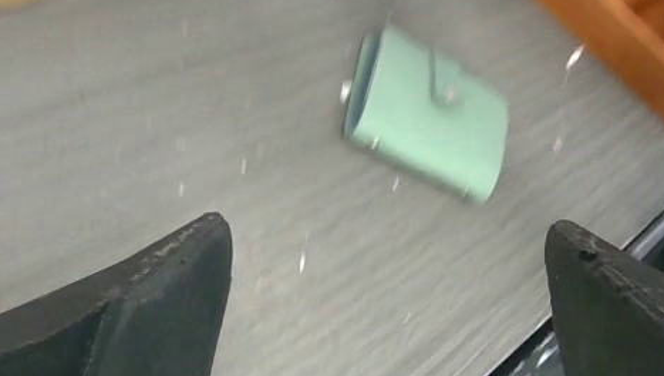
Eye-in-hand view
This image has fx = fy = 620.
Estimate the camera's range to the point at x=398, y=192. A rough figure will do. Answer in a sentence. The point at x=398, y=192 sits about 37 centimetres away.
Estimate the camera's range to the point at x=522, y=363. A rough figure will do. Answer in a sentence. The point at x=522, y=363 sits about 38 centimetres away.
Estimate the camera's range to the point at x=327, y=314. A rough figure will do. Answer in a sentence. The point at x=327, y=314 sits about 33 centimetres away.
